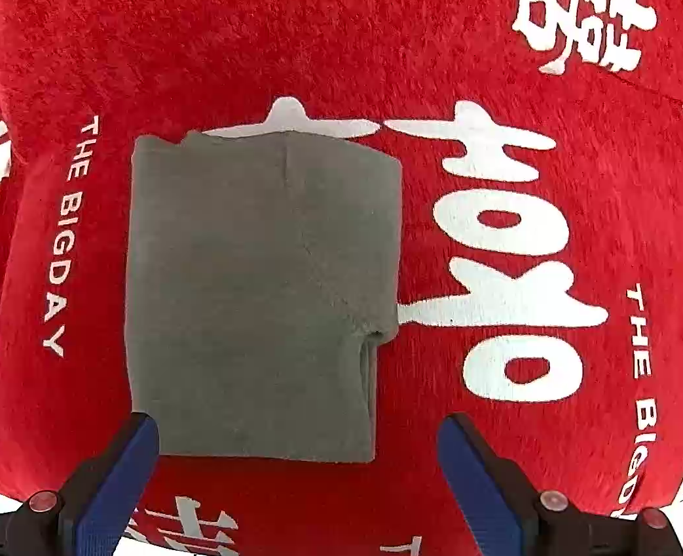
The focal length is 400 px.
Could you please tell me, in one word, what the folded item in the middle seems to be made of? Fabric
Roughly how far is the spot at x=453, y=156 from the soft grey garment at x=261, y=297 in the actual scene? 0.220 m
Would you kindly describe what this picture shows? A folded grey garment lies on a plush red surface with white characters and lettering, with two blue-padded gripper fingers at the lower edge of the view.
Would the spot at x=280, y=545 be more than 0.5 m from the camera in this shot? Yes or no? no
distance camera the spot at x=202, y=288 0.282 m
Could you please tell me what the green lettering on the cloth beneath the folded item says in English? The lettering is white: "THE BIGDAY".
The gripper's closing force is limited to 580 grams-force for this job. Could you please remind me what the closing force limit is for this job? The closing force limit is 580 grams-force.
The soft grey garment at x=261, y=297 and the spot at x=516, y=126: which is further from the camera? the spot at x=516, y=126
